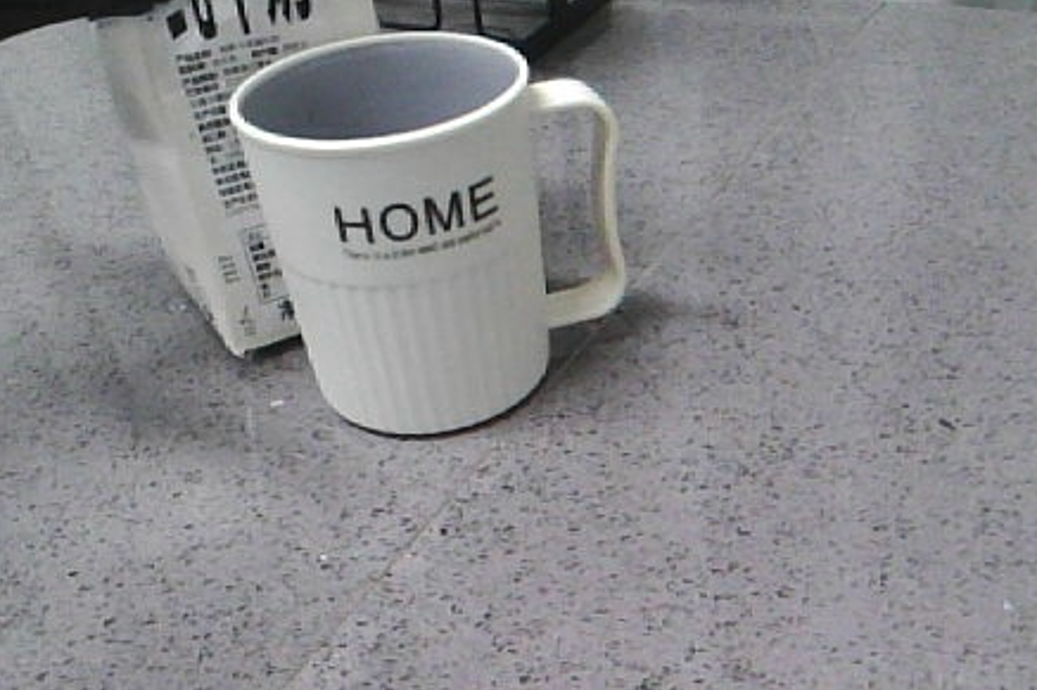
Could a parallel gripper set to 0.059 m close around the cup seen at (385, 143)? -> no
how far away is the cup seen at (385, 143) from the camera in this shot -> 28.0 cm
